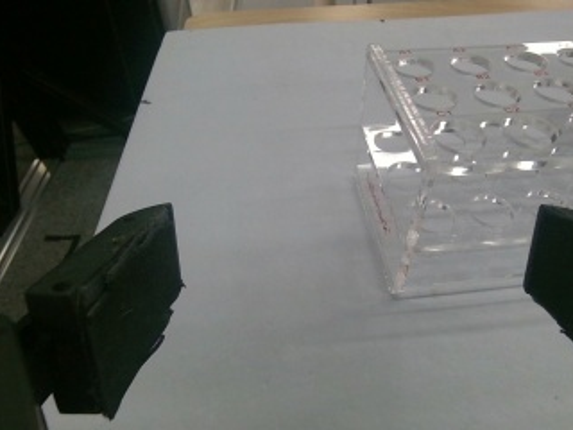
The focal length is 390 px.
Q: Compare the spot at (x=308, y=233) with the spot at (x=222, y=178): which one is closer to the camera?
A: The spot at (x=308, y=233)
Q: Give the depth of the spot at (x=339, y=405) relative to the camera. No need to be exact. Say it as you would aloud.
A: Five inches
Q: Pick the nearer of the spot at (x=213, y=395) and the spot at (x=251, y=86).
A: The spot at (x=213, y=395)
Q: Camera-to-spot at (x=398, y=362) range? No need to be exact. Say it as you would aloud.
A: Six inches
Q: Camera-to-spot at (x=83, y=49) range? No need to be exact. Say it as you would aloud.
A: Forty-seven inches
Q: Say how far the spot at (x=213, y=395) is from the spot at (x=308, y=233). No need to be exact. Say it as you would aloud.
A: Three inches
